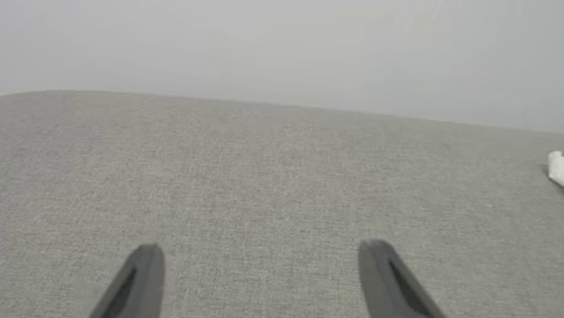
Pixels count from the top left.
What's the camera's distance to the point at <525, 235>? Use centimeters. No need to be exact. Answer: Around 30 centimeters.
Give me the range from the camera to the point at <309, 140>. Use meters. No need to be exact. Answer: Estimated at 0.40 meters.
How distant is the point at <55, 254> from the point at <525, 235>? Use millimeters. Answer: Around 276 millimeters.
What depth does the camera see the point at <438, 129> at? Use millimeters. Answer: Around 434 millimeters.
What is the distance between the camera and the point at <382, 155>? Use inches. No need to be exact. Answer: Maybe 15 inches.
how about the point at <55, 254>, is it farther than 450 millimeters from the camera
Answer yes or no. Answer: No.
